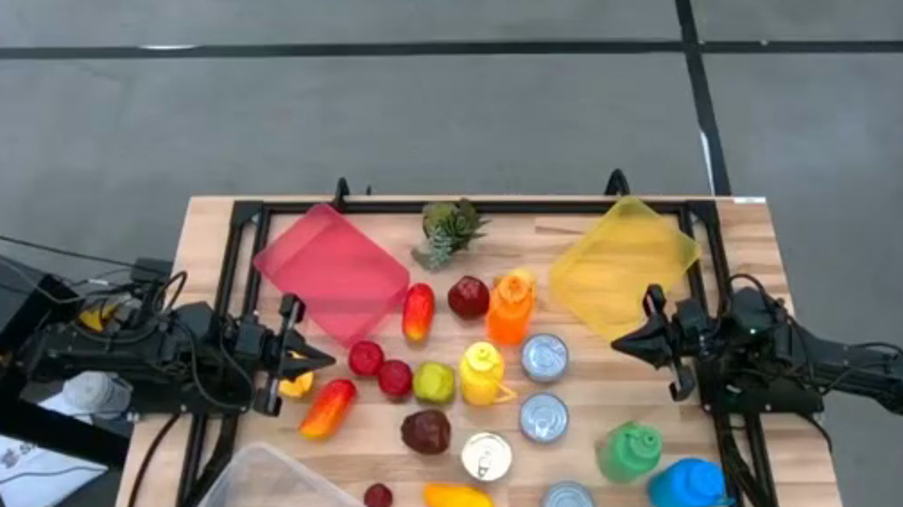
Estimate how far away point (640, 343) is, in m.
0.86
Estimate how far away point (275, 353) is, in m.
0.84
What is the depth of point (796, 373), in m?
0.90
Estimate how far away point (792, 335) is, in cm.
84.9
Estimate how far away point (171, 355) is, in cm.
84.1
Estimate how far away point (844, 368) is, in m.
0.84
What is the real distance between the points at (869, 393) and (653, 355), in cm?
35.0
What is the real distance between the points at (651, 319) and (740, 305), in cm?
12.9
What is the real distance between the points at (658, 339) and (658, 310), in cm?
7.0
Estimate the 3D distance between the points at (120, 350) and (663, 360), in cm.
81.4
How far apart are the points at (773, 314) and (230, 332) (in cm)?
77.8
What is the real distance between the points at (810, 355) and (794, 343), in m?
0.03
